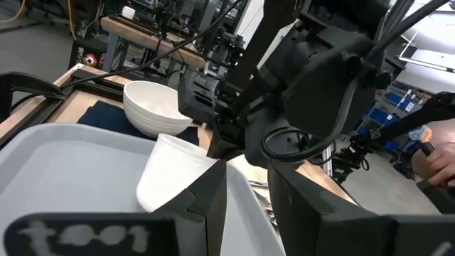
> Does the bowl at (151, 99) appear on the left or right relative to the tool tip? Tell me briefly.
That's left.
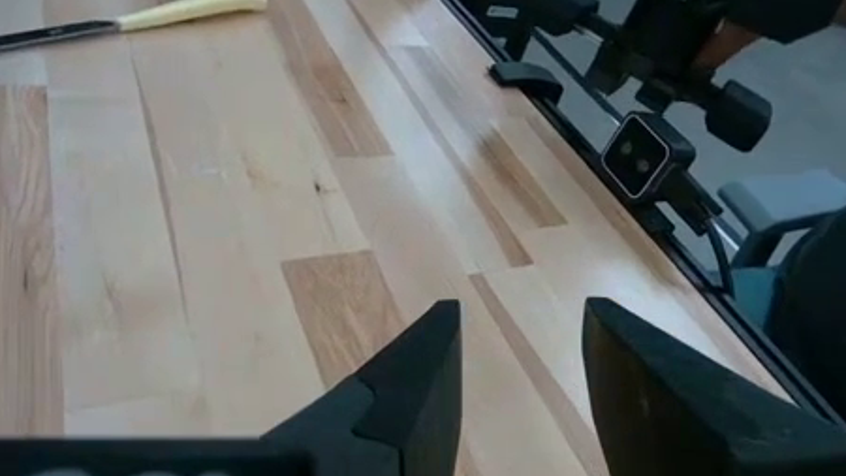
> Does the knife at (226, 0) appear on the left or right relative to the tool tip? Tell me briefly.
That's left.
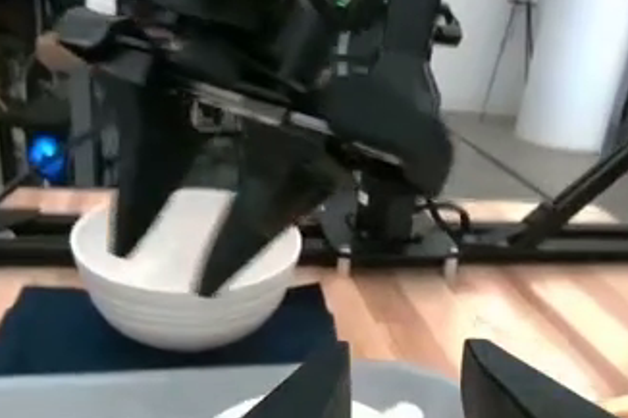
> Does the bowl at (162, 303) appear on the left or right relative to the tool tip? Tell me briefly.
That's left.
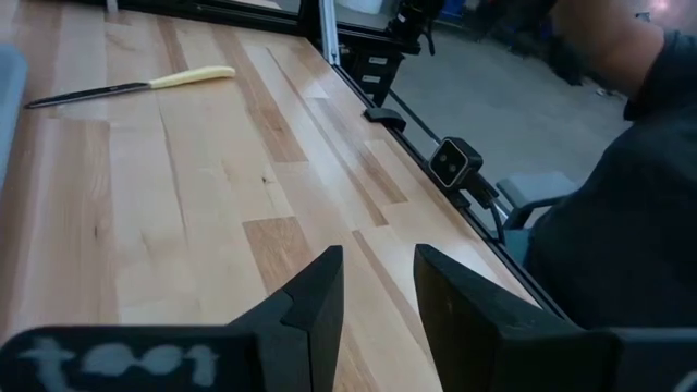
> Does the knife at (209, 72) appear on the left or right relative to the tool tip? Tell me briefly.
That's left.
